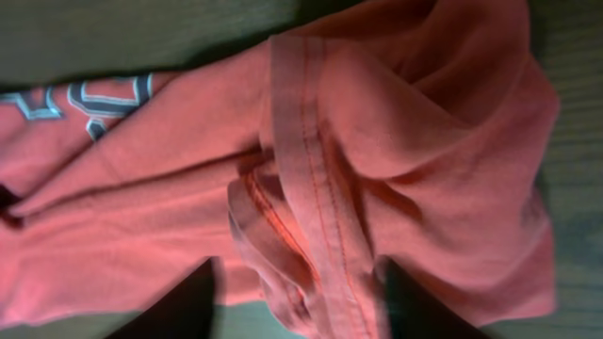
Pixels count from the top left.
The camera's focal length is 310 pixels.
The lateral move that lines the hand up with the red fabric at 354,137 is 0.021 m to the right.
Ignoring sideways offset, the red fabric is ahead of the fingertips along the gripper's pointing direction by 0.041 m.
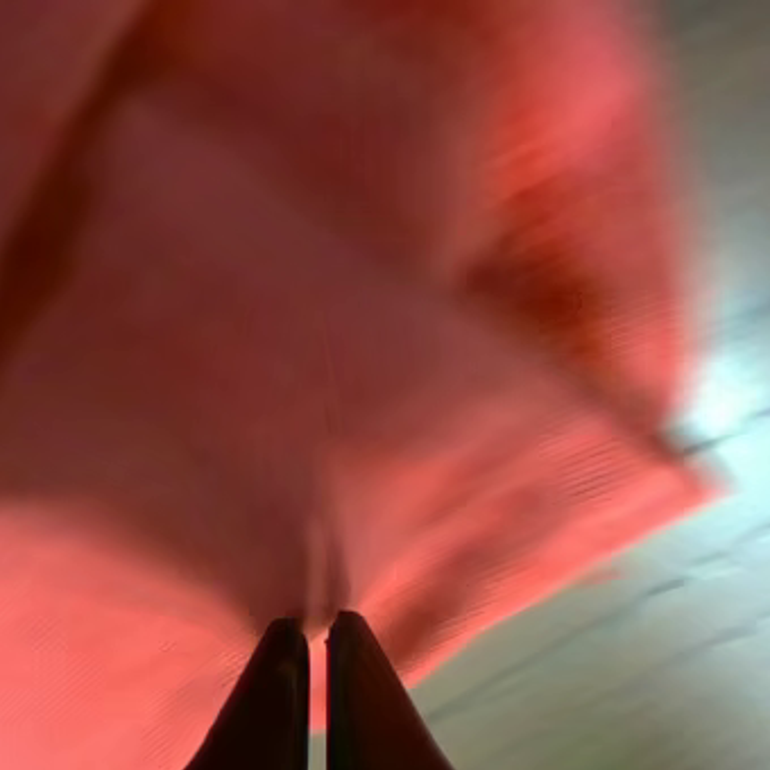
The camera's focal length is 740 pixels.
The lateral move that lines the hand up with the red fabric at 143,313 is 0.020 m to the left.
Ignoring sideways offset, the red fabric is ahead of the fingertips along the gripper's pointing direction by 0.013 m.
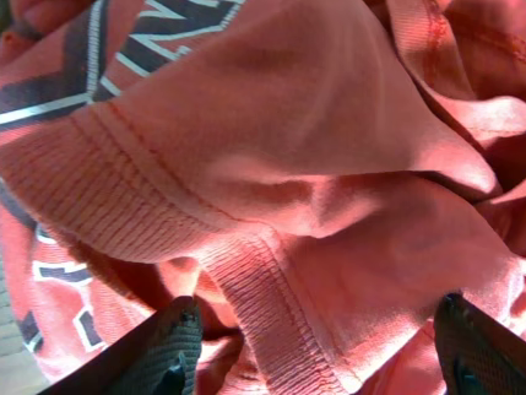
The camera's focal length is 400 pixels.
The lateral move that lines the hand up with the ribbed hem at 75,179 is 0.039 m to the left.
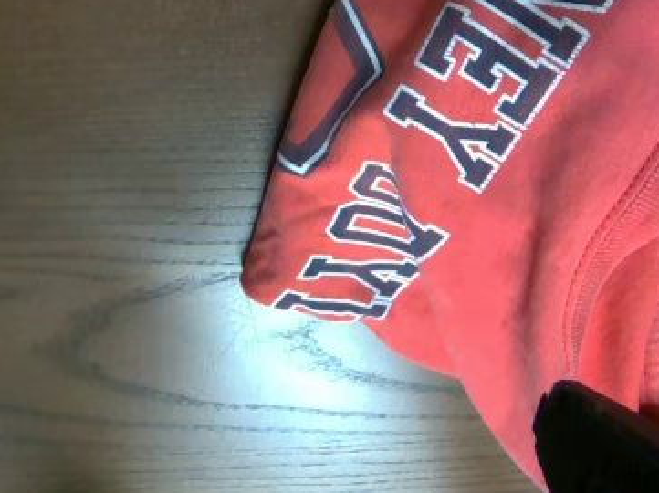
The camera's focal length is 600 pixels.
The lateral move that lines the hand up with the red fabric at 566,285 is 0.103 m to the right.
